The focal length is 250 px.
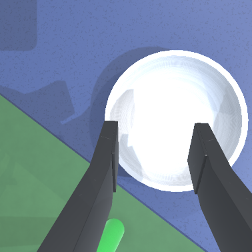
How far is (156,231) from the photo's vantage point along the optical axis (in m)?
1.05

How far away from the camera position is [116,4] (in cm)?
16.8

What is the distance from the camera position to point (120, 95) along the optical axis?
150mm

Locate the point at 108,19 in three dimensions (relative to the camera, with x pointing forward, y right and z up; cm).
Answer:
(16.9, -1.2, 7.4)

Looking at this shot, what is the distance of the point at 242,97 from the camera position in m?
0.13

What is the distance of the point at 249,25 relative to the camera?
0.494 feet

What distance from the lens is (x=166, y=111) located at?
15.8 centimetres

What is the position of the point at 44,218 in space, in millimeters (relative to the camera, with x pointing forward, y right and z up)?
(1156, -365, -417)

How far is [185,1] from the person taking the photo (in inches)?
6.23

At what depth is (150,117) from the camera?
0.524 ft

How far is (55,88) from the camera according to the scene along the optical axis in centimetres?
17.8

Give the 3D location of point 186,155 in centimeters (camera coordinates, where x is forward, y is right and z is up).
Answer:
(15.5, 3.8, -1.8)
